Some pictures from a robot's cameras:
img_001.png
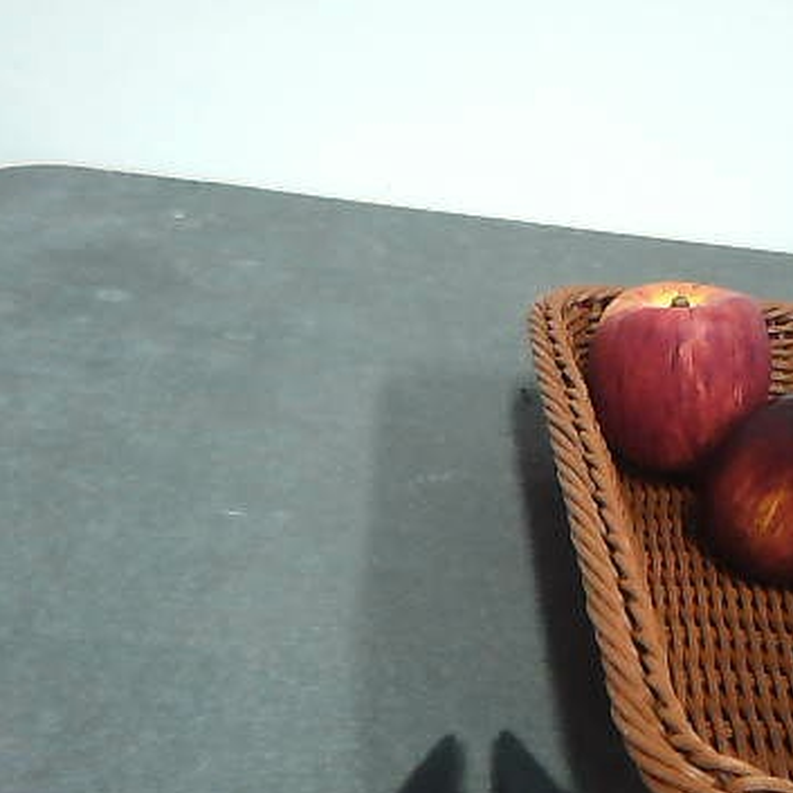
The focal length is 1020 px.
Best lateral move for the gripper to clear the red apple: left.
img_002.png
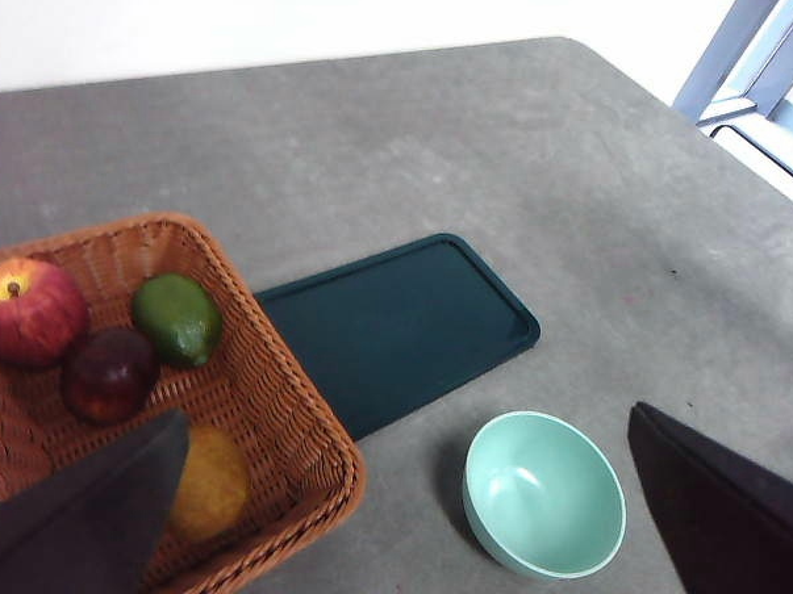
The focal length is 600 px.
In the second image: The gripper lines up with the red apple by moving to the left.
